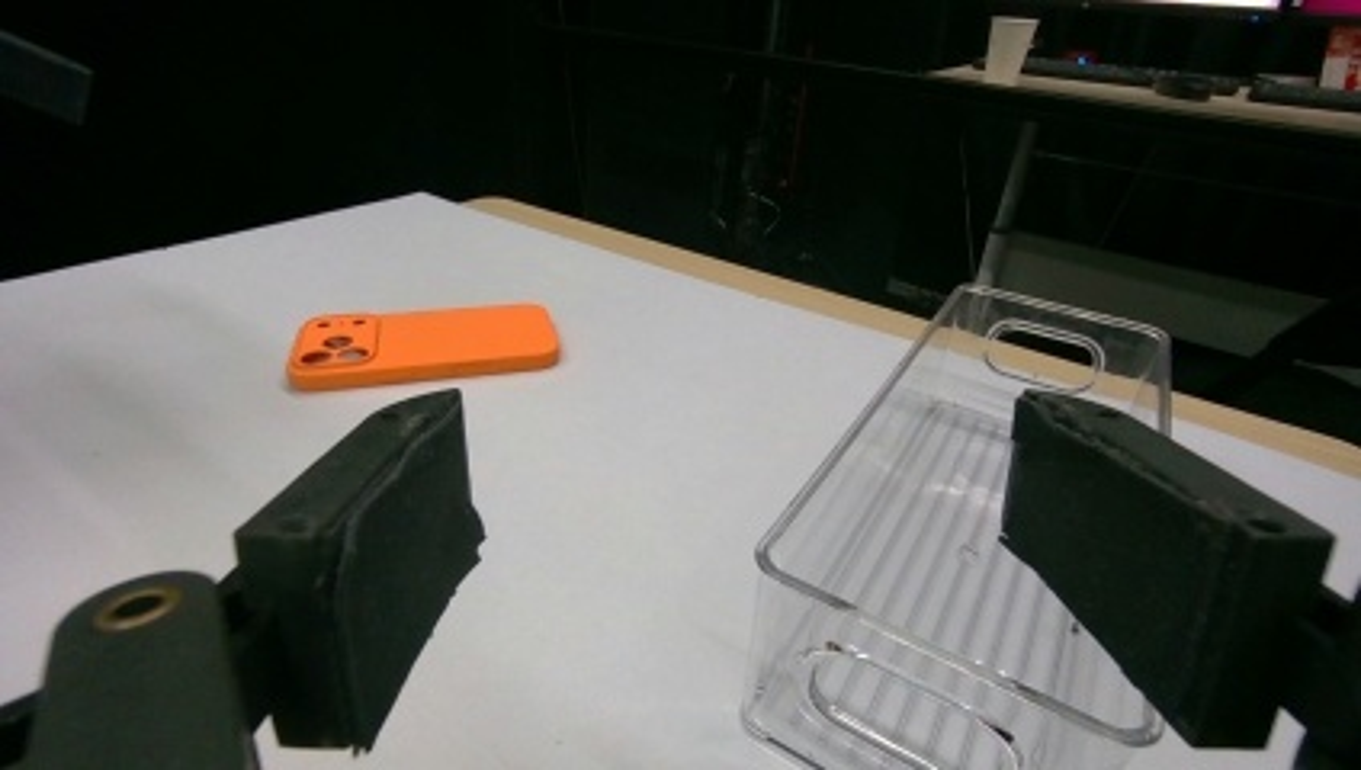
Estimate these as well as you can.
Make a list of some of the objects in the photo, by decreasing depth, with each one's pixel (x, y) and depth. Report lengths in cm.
1. white paper cup: [1009, 40], 118.0 cm
2. black keyboard: [1263, 91], 113.3 cm
3. black computer mouse: [1195, 88], 109.6 cm
4. orange smartphone: [329, 351], 39.9 cm
5. clear plastic bin: [893, 627], 17.1 cm

